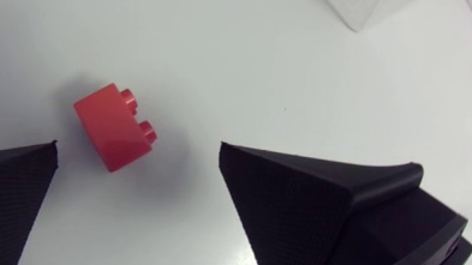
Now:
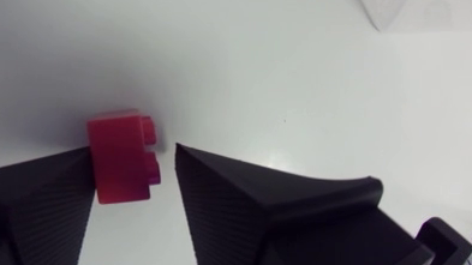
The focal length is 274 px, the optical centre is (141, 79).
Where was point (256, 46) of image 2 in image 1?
[249, 47]
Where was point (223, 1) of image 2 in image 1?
[218, 15]
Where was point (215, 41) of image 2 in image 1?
[215, 45]
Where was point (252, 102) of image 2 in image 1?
[253, 93]
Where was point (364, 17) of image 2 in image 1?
[338, 20]
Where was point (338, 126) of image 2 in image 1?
[333, 111]
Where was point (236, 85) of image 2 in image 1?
[236, 79]
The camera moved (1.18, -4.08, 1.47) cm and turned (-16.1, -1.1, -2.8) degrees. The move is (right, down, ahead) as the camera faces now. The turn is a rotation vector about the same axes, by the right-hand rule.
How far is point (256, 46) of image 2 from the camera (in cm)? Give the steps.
Match in image 1: (249, 47)
Lens distortion: too large to triangulate
Depth ≈ 12.6 cm
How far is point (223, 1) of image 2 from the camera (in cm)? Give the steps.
Match in image 1: (218, 15)
Lens distortion: too large to triangulate
Depth ≈ 12.7 cm
